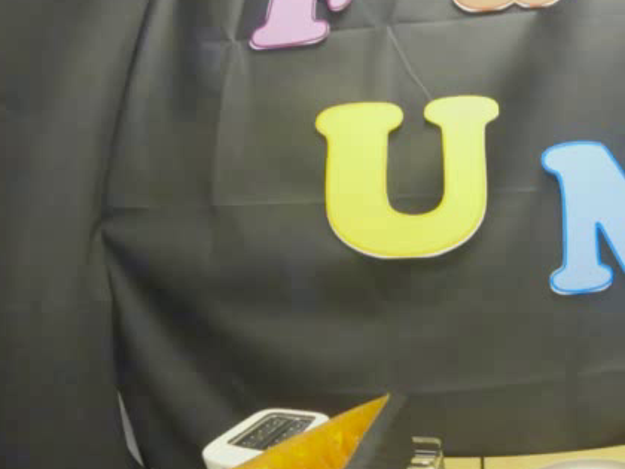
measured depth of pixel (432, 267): 82.5 cm
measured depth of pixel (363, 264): 86.8 cm
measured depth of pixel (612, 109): 73.2 cm
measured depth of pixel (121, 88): 109.4 cm
